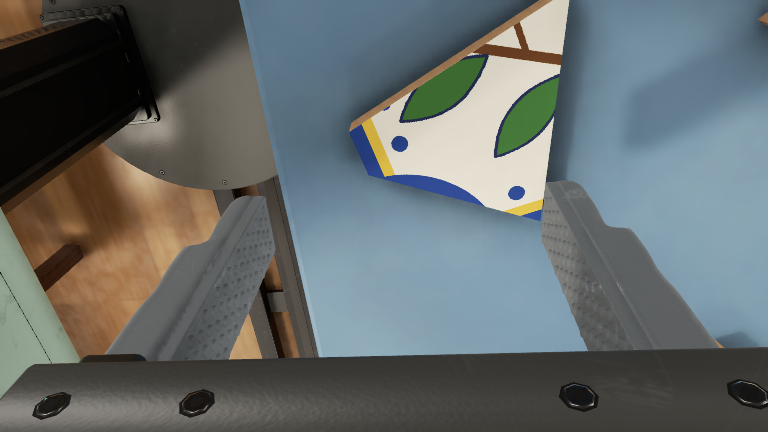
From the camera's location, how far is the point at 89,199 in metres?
1.152

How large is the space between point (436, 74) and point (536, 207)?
0.058 m

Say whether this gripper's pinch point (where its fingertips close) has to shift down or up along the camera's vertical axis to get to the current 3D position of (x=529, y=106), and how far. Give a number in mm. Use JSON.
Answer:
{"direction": "up", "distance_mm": 34}

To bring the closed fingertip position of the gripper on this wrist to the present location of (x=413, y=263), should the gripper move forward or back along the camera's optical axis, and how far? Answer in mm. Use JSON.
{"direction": "forward", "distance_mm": 43}

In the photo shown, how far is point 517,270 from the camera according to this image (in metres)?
0.206

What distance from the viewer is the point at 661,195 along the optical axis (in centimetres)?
18.8

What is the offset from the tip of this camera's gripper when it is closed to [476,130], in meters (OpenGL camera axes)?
(0.023, 0.028, -0.005)

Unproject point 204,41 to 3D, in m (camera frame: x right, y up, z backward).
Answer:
(-0.250, 0.243, -0.738)

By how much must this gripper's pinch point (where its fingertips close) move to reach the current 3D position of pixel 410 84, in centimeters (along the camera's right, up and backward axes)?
(0.2, 4.3, -0.8)

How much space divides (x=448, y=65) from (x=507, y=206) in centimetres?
5.3

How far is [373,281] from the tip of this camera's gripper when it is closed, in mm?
56

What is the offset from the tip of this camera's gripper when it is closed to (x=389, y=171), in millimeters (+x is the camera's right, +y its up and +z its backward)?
(-4, 15, -14)

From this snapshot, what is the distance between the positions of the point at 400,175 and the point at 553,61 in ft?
0.194

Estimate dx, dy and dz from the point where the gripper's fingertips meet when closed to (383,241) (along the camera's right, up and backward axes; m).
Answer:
(-0.006, -0.009, -0.039)

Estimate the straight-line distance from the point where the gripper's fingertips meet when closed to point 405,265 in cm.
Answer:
4.8

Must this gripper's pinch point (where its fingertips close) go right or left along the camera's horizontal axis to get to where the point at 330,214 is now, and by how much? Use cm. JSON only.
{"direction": "left", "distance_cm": 2.6}

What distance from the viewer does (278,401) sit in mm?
71

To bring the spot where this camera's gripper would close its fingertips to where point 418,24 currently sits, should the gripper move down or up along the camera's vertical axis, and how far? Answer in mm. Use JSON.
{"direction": "up", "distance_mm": 59}

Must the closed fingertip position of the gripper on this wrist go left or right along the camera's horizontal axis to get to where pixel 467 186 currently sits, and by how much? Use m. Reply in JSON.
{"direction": "right", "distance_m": 0.022}

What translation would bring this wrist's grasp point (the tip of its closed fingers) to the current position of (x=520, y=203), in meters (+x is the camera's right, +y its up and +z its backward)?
(0.041, 0.005, -0.018)
